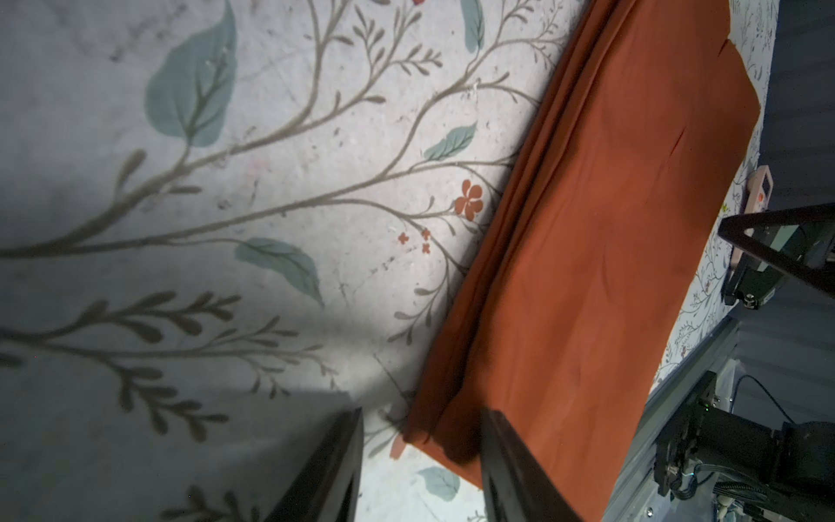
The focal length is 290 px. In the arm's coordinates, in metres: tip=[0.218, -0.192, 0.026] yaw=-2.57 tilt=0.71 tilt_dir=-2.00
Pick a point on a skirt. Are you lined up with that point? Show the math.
Skirt: at (433, 434)
Going straight down, the gripper lands at: (393, 404)
Offset right in the image ≈ 0.013 m
Offset up in the image ≈ -0.012 m
Image right, in the arm's axes = (cos(yaw), sin(yaw)) = (cos(-2.57), sin(-2.57)) = (-0.841, -0.541)
Image up, in the arm's axes = (-sin(yaw), cos(yaw)) = (0.541, -0.841)
Move = offset right × image right + offset up × image up = 0.013 × (-0.841, -0.541) + (-0.012) × (0.541, -0.841) = (-0.017, 0.003) m
Goal = tip + move = (0.218, -0.192) + (-0.017, 0.003) = (0.201, -0.189) m
Length of the move = √((-0.017)² + 0.003²) = 0.017 m
Lined up (within 0.02 m)? 0.017 < 0.02, so yes
